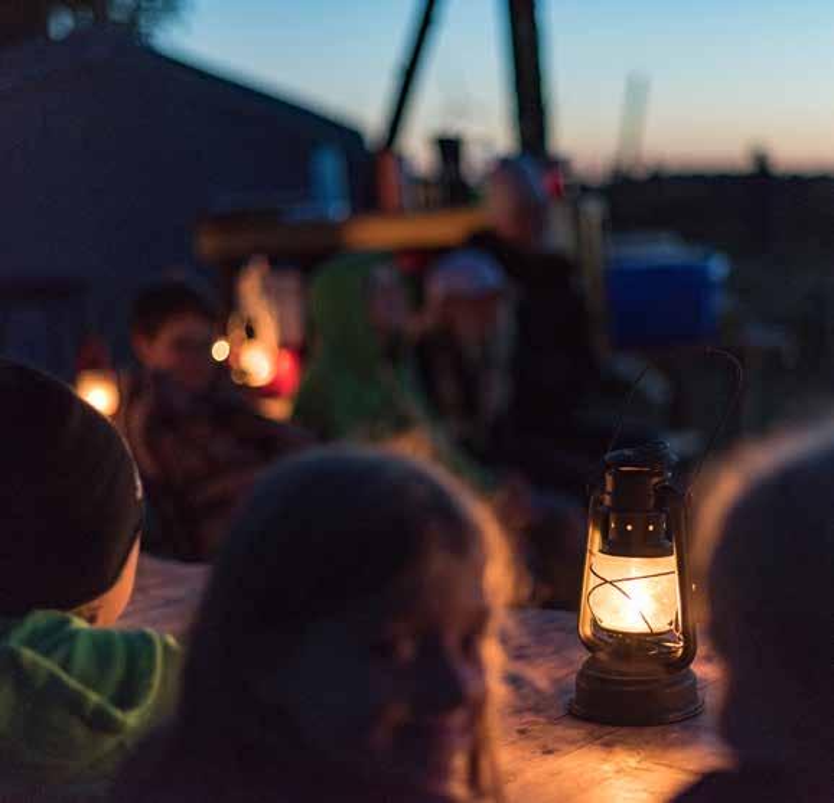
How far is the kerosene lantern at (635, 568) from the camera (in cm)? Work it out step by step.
Edges: (635, 445), (635, 726)
Real size ≈ 37.0 cm
Size in the image = 726 - 445 = 281 px
Focal length ≈ 1570 px
Distance from the camera = focal length × real size / size in the image = 1570 × 37.0 / 281 = 206.7 cm
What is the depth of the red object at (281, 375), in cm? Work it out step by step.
Edges: (292, 349), (274, 397)
Real size ≈ 21.6 cm
Size in the image = √((292 - 274)² + (397 - 349)²) = 51 px
Distance from the camera = focal length × real size / size in the image = 1570 × 21.6 / 51 = 664.9 cm
